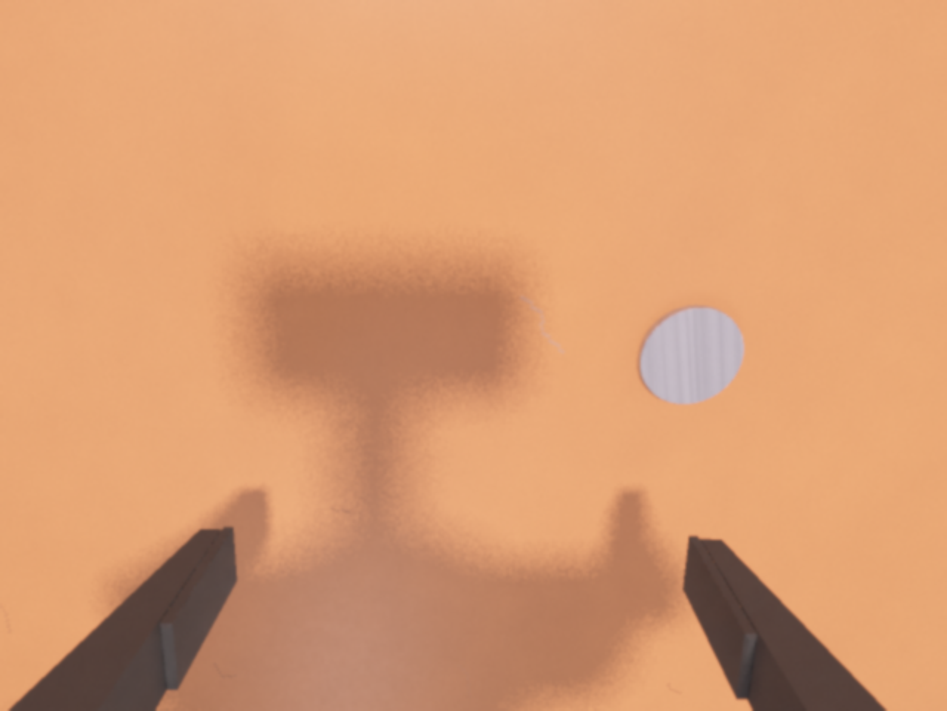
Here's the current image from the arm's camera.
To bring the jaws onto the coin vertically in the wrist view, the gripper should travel 0.9 inches up.
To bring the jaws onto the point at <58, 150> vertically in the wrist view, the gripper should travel 2.4 inches up.
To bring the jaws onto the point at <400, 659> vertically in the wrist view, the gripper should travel 1.9 inches down.
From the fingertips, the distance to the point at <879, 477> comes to 3.8 inches.
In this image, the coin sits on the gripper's right.
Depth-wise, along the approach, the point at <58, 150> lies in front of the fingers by 0.7 inches.
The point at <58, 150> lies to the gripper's left.
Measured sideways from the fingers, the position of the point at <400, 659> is 0.6 inches left.
